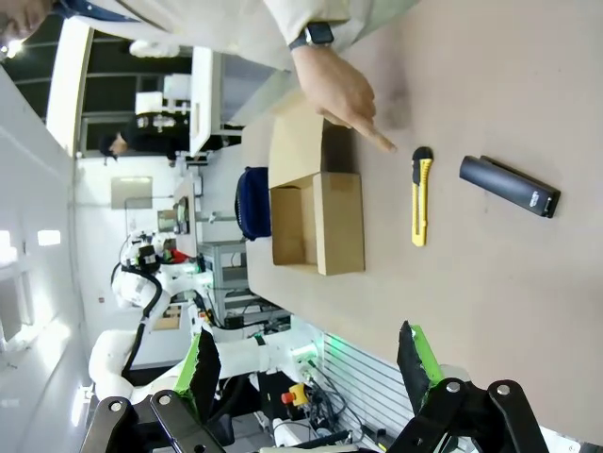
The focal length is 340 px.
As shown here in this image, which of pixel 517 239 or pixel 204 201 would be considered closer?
pixel 517 239

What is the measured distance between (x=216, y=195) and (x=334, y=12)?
4623mm

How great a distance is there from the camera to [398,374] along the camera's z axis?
76.3 cm

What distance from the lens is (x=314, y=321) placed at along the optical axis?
0.827 m

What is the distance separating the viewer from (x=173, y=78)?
4339 millimetres

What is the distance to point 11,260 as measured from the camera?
93.45 inches

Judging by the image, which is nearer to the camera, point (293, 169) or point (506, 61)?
point (506, 61)

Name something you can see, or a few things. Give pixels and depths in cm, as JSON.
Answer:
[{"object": "navy zipped pouch", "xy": [252, 202], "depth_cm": 97.3}, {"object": "slim yellow utility knife", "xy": [420, 198], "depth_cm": 48.7}, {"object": "box", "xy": [318, 222], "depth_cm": 60.1}, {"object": "black stapler", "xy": [510, 185], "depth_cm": 31.9}]

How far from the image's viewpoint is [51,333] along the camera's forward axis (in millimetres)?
3230

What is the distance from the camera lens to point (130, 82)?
17.563 feet

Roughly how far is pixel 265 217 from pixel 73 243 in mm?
5431

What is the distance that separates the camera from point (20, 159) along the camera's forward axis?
262.6 cm

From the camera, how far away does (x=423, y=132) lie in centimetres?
47.7

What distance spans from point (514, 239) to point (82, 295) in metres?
6.344

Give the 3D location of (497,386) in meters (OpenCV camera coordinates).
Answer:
(0.063, 0.048, 0.090)

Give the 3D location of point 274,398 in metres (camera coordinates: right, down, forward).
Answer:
(-0.185, 1.118, 2.159)

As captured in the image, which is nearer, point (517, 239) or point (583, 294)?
point (583, 294)

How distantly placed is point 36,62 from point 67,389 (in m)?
5.711
